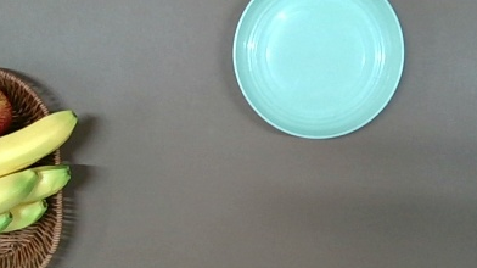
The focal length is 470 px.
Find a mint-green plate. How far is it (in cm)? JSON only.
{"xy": [319, 42], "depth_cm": 56.7}
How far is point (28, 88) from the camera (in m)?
0.547
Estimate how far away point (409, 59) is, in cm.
57.0
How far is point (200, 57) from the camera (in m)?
0.574
